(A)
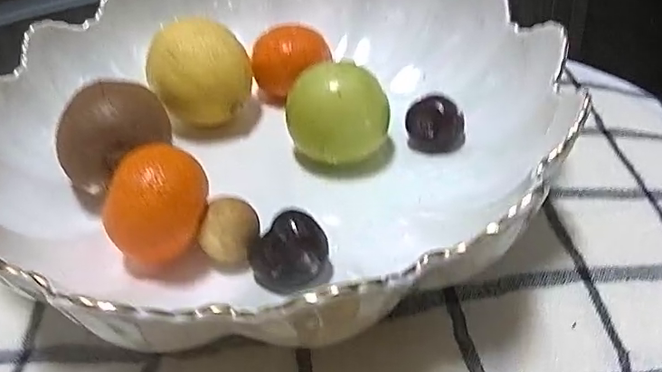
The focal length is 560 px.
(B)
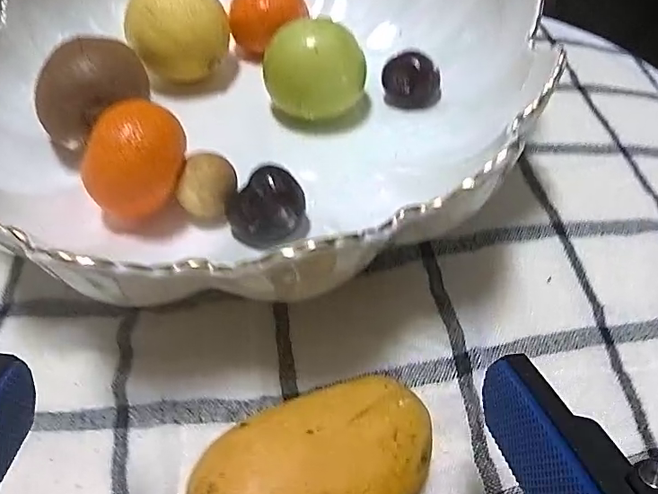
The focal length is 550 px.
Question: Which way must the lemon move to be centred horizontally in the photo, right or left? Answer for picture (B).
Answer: right

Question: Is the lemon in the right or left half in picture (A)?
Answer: left

